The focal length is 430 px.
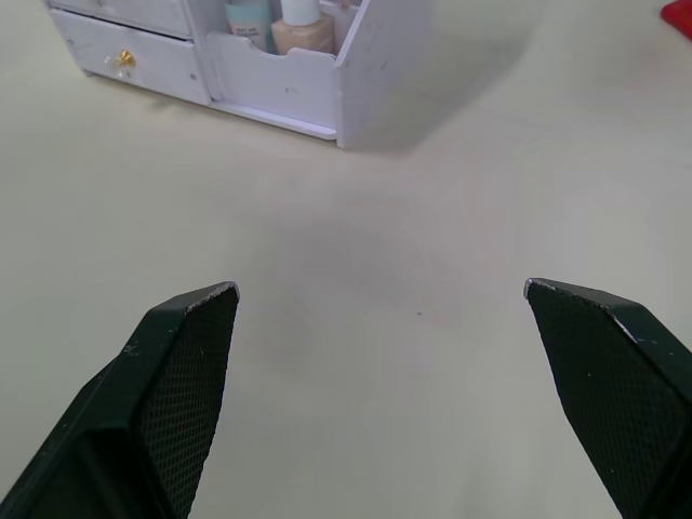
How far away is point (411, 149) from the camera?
0.321 m

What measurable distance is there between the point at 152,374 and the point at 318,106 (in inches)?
10.94

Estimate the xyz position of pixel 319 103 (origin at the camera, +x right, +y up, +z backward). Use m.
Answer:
(-0.020, 0.106, -0.308)

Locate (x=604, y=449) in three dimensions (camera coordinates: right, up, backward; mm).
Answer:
(44, -34, -73)

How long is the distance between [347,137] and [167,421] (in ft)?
0.921

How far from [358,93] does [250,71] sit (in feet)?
0.271

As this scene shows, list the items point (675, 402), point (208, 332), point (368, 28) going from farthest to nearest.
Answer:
point (368, 28) > point (208, 332) > point (675, 402)

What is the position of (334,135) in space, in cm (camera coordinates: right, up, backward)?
(-0.9, 8.6, -31.9)

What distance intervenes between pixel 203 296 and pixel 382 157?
254mm

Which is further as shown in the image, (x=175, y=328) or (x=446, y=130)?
(x=446, y=130)

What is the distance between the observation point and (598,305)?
7.4 centimetres

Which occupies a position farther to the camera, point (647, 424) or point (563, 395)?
point (563, 395)

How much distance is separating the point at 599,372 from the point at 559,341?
0.047 feet

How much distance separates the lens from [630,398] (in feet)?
0.217

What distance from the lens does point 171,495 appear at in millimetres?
64

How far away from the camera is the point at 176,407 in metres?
0.066

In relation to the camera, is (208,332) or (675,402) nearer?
(675,402)

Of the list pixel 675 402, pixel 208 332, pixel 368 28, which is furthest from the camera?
pixel 368 28

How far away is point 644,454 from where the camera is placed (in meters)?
0.063

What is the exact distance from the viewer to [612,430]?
0.232 feet

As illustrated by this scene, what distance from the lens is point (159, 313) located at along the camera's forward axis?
0.238 ft

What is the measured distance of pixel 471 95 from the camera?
0.362 meters

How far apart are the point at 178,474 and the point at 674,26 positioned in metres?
0.573
